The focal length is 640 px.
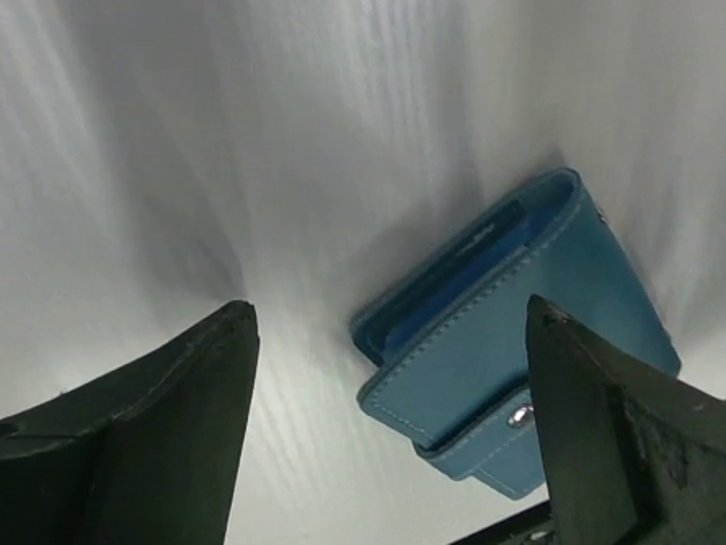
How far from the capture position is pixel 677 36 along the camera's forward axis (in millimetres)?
154

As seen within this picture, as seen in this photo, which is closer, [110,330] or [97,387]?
[97,387]

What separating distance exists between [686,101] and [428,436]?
117mm

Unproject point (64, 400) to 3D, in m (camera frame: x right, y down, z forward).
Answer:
(-0.041, 0.018, 0.090)

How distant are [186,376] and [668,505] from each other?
0.068 meters

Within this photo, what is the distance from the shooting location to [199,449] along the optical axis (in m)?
0.107

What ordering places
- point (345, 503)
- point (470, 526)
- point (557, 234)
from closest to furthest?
point (557, 234) < point (345, 503) < point (470, 526)

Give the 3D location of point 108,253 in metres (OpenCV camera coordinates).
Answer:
(-0.054, -0.004, 0.137)

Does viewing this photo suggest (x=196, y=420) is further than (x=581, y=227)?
No

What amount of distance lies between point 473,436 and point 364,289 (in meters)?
0.058

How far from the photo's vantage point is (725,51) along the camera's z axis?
6.38 inches

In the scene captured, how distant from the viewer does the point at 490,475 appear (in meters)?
0.204

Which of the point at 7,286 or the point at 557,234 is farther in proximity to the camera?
the point at 557,234

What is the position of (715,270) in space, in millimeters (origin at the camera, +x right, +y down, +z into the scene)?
(123, -1, 217)

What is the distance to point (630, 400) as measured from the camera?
0.086 meters

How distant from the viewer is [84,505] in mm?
69

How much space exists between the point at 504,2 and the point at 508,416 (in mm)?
116

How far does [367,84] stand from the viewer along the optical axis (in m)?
0.134

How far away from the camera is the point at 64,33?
109 mm

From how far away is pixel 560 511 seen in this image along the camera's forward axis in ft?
0.382

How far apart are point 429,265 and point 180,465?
0.288ft

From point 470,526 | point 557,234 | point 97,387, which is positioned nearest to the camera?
point 97,387

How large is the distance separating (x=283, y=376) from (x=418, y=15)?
3.88 inches
